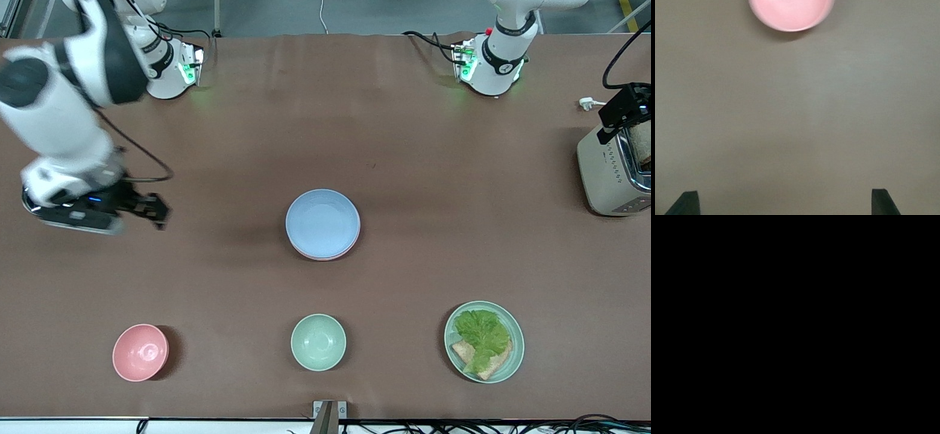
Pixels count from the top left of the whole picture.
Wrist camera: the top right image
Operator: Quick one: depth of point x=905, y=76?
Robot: 51.9 centimetres.
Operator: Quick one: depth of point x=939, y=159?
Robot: 52.3 centimetres.
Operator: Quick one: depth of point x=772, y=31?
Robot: 52.0 centimetres.
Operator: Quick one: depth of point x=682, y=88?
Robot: 52.3 centimetres.
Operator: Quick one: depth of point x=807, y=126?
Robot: 52.2 centimetres.
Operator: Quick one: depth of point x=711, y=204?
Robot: 52.5 centimetres.
